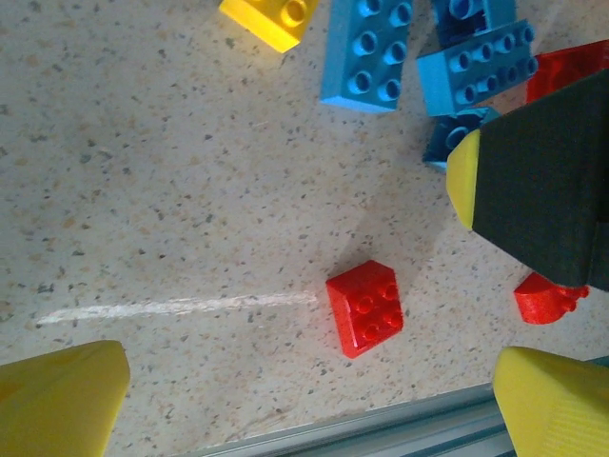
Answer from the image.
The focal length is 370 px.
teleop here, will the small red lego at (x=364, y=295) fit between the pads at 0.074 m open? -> yes
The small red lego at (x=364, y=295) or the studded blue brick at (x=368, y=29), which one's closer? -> studded blue brick
